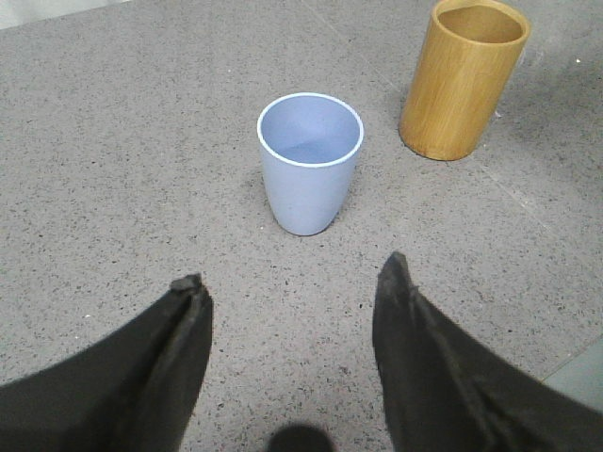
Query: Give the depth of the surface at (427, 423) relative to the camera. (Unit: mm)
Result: 87 millimetres
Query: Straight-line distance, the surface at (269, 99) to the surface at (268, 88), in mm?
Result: 20 millimetres
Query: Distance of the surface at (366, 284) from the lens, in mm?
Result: 378 millimetres
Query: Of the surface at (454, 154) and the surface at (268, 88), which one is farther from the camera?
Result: the surface at (268, 88)
